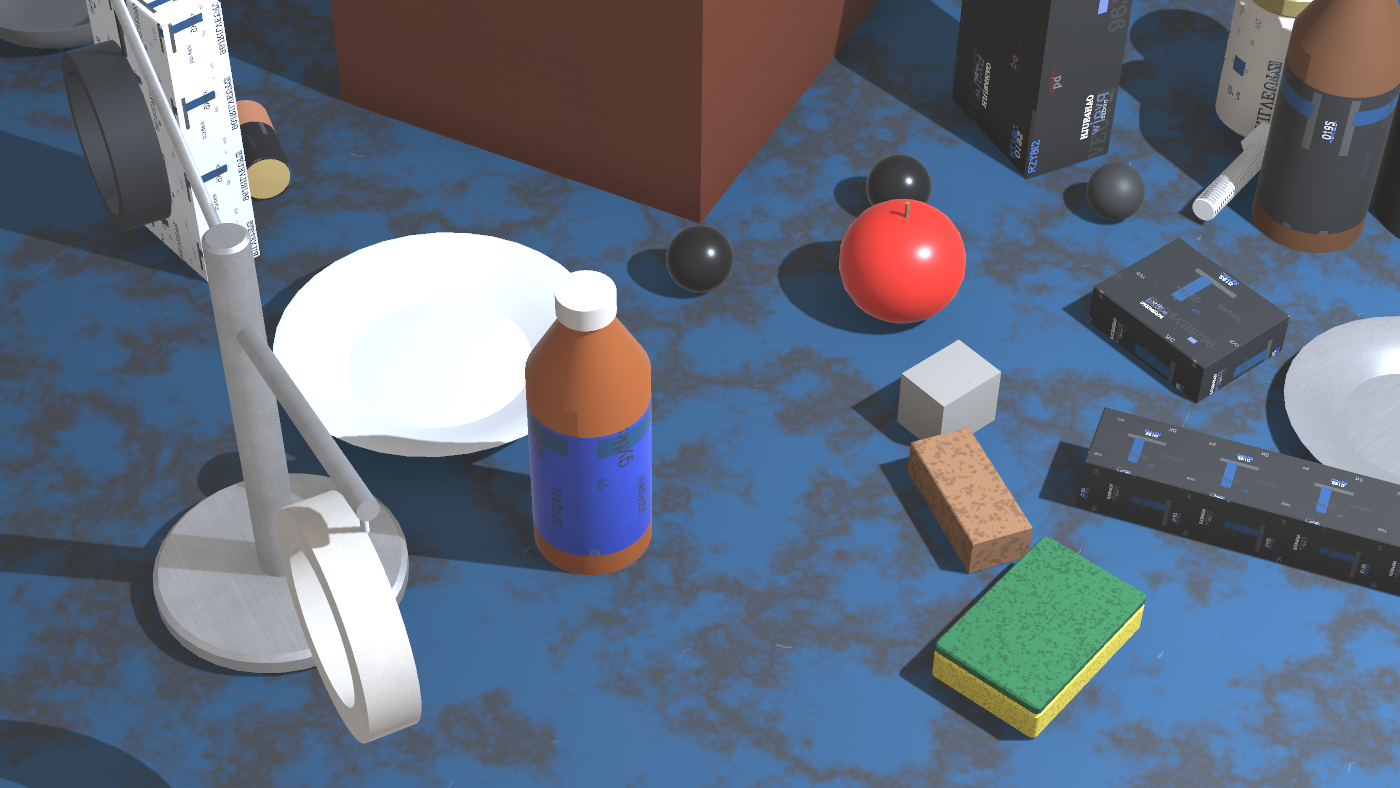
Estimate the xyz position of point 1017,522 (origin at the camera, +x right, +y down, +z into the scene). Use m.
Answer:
(0.166, 0.067, 1.254)

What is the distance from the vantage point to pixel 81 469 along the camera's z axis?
1.308 m

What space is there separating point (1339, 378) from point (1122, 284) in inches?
5.24

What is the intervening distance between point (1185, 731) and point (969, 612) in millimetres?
121

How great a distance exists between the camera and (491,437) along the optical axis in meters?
1.304

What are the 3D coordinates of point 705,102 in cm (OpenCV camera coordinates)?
(0.3, -17.1, 140.1)

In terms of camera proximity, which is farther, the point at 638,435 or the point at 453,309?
the point at 453,309

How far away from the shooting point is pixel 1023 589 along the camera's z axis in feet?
3.997

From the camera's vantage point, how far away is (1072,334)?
1.393 meters

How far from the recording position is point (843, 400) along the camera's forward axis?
1352mm

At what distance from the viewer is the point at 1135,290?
1378 mm

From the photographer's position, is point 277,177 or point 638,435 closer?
point 638,435

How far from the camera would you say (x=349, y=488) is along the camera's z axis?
39.37 inches

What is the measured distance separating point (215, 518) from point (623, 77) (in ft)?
1.185

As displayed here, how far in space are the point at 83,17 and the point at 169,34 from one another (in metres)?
0.335

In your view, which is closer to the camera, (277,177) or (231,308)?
(231,308)

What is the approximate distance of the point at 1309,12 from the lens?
4.487 ft
